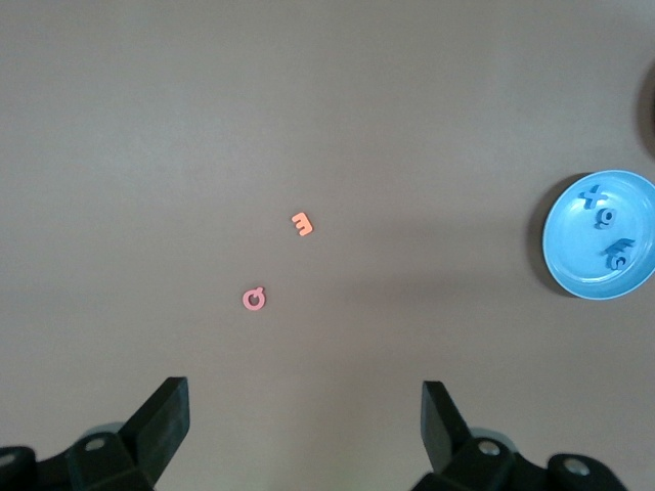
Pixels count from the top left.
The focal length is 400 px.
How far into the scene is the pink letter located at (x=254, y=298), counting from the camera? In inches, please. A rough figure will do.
24 in

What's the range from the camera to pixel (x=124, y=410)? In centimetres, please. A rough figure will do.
63 cm

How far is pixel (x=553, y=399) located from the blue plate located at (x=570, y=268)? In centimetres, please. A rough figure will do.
23 cm

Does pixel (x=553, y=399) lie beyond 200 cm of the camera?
no

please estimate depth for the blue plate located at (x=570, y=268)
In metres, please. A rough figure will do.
0.62 m

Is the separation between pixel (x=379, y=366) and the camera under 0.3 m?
no

